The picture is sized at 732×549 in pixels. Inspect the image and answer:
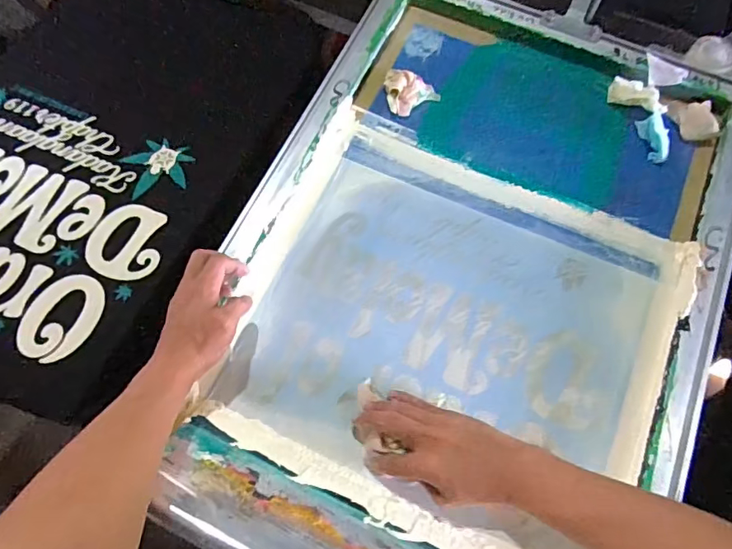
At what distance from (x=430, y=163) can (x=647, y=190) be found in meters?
0.279

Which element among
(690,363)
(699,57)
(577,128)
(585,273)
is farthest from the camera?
(699,57)

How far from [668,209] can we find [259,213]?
508 millimetres

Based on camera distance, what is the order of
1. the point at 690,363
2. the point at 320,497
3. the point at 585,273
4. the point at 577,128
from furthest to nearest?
the point at 577,128 > the point at 585,273 > the point at 690,363 > the point at 320,497

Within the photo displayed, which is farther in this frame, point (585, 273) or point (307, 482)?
point (585, 273)

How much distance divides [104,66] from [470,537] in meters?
0.748

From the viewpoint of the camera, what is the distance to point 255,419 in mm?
525

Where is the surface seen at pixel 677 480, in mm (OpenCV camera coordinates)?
(306, 203, 492)

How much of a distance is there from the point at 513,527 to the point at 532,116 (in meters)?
0.506

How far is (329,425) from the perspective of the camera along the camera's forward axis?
0.534m

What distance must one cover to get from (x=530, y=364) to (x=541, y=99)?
14.43 inches

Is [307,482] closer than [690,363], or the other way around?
[307,482]

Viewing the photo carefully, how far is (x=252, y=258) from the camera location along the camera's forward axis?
56.8 cm

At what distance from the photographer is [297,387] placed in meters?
0.543

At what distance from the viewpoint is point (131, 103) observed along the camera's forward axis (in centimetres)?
68.9

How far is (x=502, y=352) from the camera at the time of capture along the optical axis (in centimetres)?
56.9

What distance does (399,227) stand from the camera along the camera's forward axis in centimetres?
60.7

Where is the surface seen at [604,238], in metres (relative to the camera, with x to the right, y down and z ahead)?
(0.291, -0.044, 0.610)

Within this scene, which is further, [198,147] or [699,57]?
[699,57]

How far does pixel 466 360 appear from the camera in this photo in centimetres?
56.2

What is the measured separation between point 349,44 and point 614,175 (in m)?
0.394

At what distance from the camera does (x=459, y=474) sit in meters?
0.453

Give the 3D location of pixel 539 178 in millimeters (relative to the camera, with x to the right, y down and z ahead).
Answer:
(224, -124, 645)
